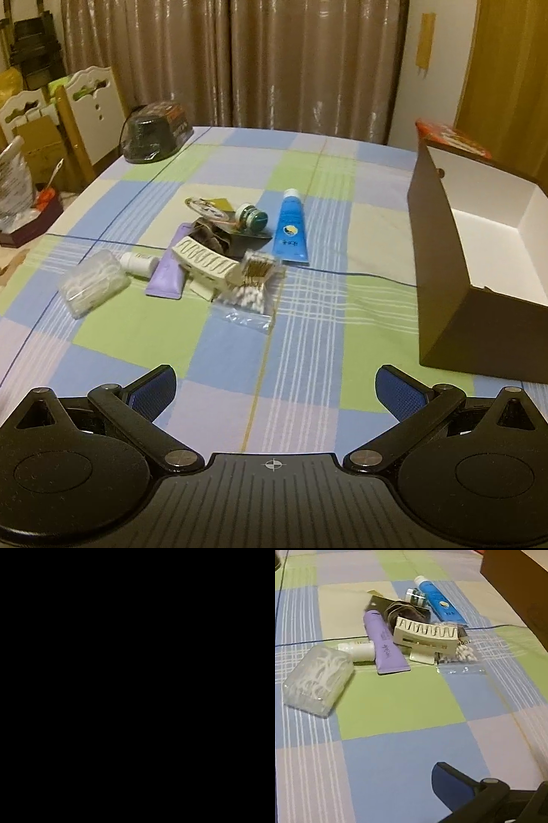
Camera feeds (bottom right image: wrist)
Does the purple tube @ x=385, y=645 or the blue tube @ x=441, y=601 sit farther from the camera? blue tube
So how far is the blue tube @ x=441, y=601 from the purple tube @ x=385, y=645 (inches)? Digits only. 6.3
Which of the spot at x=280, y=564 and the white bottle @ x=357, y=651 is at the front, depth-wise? white bottle @ x=357, y=651
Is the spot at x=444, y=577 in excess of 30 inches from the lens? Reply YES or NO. NO
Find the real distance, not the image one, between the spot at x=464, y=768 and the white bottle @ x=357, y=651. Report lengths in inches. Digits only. 7.3
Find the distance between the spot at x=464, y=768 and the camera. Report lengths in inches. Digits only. 10.9
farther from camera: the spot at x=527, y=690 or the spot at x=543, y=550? spot at x=543, y=550
